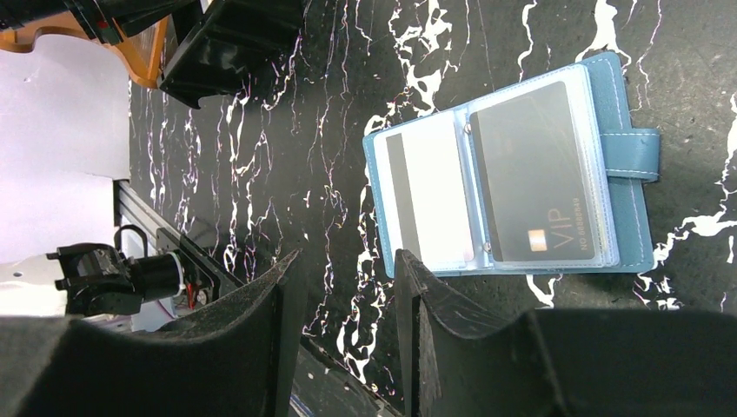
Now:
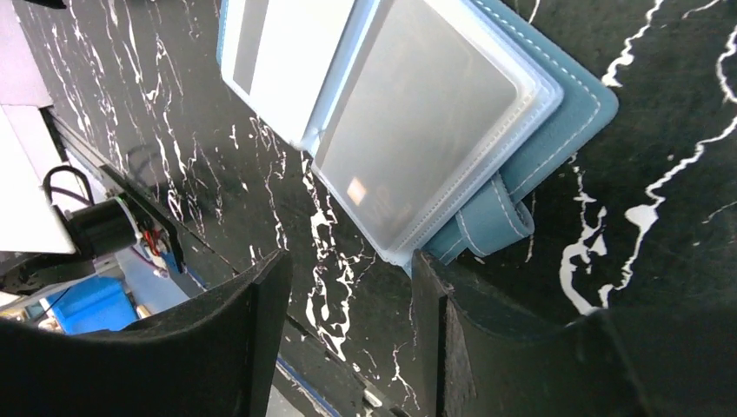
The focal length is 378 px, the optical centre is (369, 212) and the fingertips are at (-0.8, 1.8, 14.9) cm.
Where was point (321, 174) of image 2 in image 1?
[378, 222]
